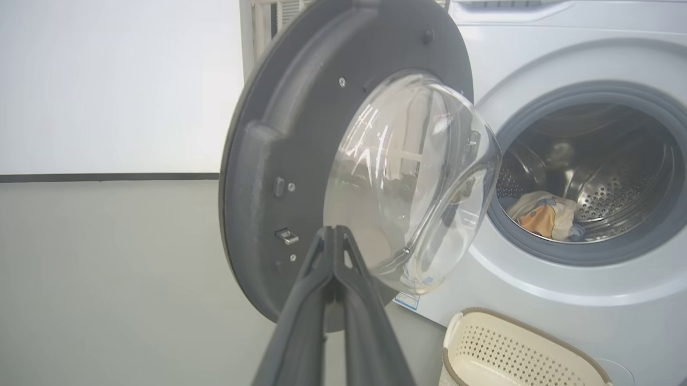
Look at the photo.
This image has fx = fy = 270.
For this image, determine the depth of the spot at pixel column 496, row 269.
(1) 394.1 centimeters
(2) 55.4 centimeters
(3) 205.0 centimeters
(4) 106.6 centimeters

(2)

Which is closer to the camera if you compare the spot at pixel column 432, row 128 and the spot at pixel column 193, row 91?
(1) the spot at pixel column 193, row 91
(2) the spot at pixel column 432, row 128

(2)

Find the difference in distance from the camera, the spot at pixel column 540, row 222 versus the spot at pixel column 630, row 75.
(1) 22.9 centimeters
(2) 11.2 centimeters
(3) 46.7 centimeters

(1)

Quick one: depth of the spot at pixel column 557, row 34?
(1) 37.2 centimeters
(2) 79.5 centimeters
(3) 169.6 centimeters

(1)

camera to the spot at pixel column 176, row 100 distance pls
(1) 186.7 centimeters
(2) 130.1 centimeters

(2)

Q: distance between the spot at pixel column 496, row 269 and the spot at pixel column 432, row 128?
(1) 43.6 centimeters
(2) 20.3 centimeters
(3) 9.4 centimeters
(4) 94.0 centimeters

(1)

